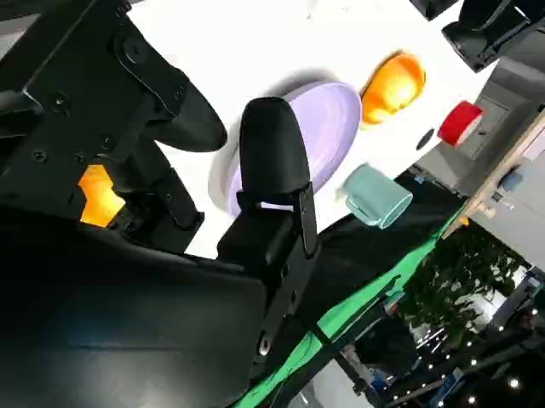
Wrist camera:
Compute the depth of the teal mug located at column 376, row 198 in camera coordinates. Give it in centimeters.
54.7 centimetres

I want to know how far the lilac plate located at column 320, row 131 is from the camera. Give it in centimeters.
39.5 centimetres

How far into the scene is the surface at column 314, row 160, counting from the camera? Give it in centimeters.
43.1 centimetres

